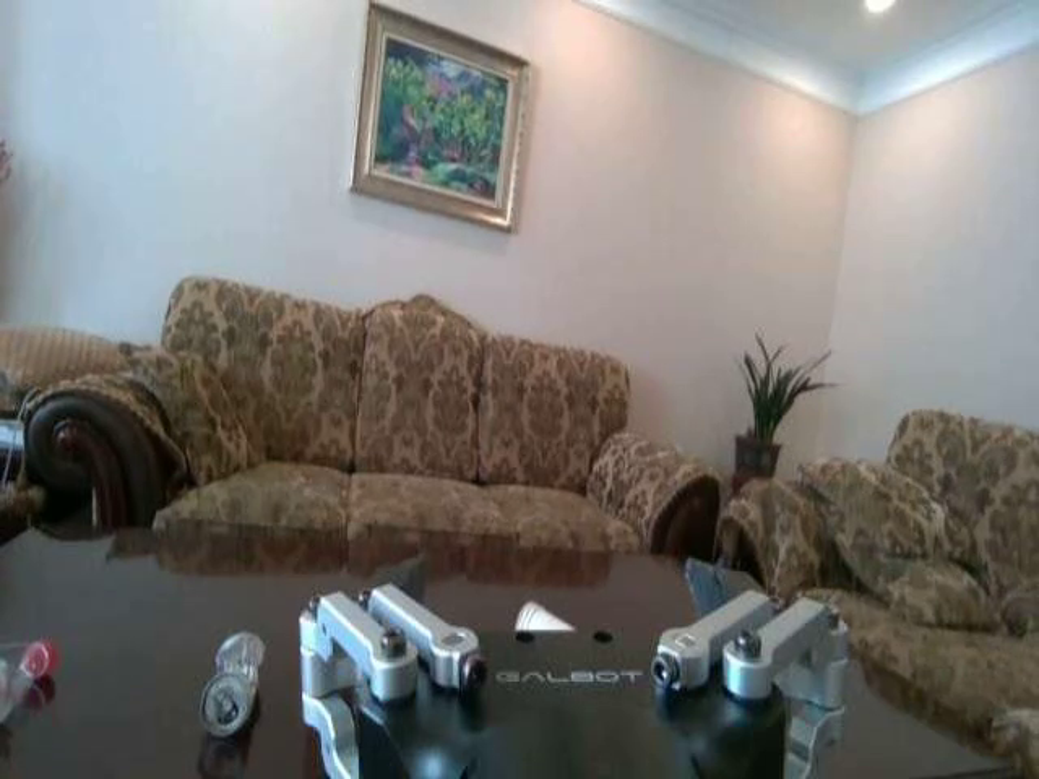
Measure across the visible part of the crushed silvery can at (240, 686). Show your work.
Physical size ≈ 5.8 cm
Edge pixels: (210, 680), (257, 690)
Size in the image = sqrt((257 - 210)^2 + (690 - 680)^2) = 48 px
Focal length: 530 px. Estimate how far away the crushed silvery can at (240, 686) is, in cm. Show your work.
Depth = focal length * physical size / size in the image = 530 * 5.8 / 48 = 64.0 cm
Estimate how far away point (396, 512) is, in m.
1.767
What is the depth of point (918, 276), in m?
2.946
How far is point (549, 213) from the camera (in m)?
2.823
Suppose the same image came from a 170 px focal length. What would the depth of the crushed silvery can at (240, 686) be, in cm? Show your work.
Depth = focal length * physical size / size in the image = 170 * 5.8 / 48 = 20.5 cm
